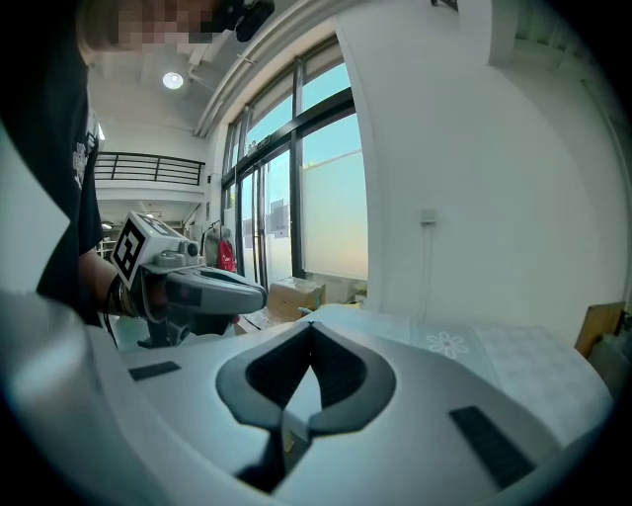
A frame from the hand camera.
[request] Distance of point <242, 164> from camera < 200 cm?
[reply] no
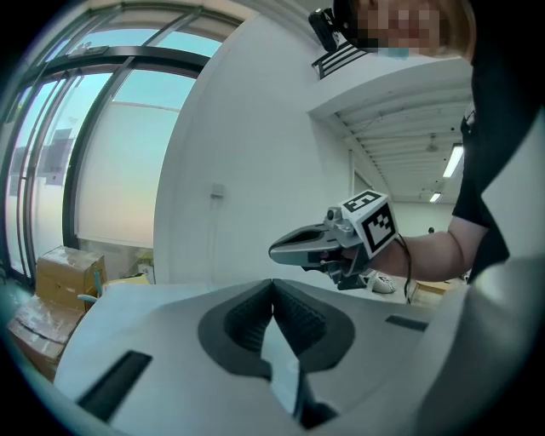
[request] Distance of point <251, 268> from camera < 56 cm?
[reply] no
